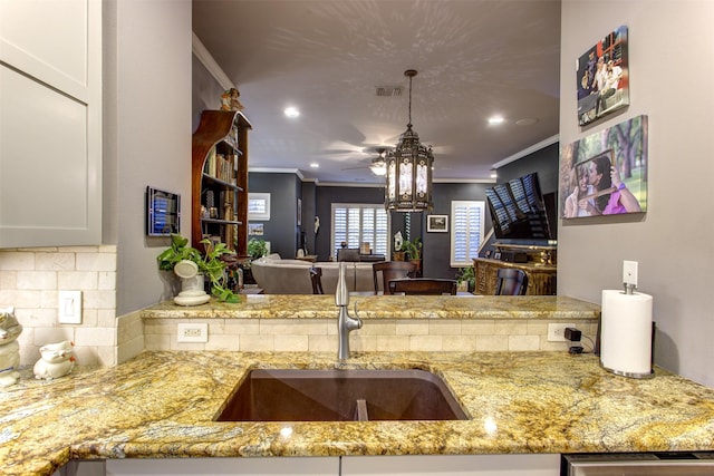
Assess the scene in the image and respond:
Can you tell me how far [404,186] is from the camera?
9.57ft

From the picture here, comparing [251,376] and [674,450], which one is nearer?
[674,450]

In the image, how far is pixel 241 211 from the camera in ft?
9.72

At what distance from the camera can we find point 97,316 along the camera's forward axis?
1.20m

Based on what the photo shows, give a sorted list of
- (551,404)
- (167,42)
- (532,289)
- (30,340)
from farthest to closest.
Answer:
(532,289), (167,42), (30,340), (551,404)

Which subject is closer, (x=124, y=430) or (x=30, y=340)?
(x=124, y=430)

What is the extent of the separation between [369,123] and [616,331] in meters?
3.63

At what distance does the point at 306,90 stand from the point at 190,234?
6.92ft

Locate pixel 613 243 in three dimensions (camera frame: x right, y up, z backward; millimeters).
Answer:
(1052, -23, -1446)

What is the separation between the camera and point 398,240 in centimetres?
927

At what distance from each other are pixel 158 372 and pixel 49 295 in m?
0.46

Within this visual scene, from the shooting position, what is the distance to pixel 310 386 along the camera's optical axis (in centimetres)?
129

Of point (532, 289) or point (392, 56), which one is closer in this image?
point (392, 56)

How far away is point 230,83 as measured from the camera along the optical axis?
311 cm

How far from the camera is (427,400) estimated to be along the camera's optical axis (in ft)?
4.15

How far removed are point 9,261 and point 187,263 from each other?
0.54 m

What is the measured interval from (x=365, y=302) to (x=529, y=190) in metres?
4.75

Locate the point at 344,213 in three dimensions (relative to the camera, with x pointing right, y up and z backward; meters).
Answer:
(-0.34, 0.65, -9.38)

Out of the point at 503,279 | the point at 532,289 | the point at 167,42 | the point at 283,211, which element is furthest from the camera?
the point at 283,211

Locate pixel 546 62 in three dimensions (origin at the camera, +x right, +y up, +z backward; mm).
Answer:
(1492, 1382, -2777)

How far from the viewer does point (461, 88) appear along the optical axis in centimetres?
328

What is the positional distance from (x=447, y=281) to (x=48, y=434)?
202 centimetres

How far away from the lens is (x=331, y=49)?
260 centimetres
